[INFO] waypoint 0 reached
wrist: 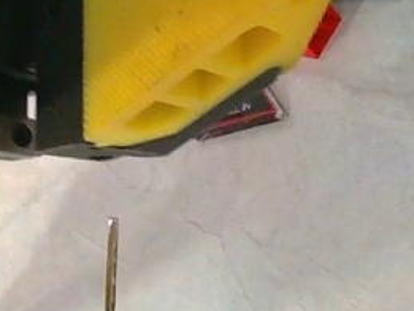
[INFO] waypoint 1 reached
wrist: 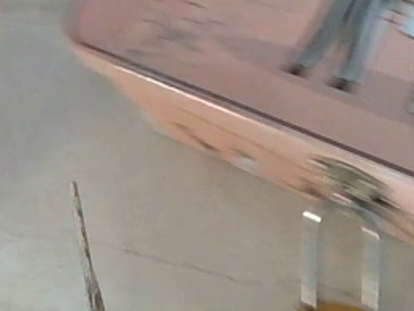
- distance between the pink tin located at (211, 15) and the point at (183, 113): 4.1 centimeters
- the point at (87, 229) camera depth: 30.3 centimeters
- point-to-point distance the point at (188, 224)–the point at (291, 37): 11.2 centimeters
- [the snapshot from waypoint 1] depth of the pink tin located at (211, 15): 22.1 centimeters
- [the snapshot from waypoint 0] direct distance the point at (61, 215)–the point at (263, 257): 19.7 centimeters
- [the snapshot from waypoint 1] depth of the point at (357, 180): 20.0 centimeters
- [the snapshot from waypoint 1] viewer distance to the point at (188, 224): 28.8 centimeters
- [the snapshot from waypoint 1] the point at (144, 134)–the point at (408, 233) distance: 13.1 centimeters
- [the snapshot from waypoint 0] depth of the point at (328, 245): 34.1 centimeters
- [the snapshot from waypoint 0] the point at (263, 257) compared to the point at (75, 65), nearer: the point at (75, 65)
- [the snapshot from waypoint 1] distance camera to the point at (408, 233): 24.2 centimeters
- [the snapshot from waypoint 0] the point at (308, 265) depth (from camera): 34.2 centimeters
